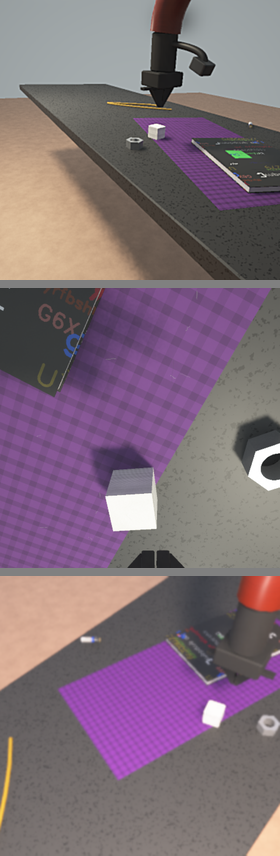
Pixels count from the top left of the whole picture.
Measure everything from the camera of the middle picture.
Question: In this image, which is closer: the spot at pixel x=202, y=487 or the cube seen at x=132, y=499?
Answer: The cube seen at x=132, y=499

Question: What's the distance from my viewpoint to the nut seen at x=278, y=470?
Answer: Approximately 17.8 cm

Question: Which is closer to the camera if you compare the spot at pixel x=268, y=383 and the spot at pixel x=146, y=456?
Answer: The spot at pixel x=268, y=383

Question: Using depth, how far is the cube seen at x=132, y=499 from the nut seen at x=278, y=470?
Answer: Approximately 10.0 cm

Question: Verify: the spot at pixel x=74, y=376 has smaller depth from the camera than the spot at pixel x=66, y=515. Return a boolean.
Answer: True

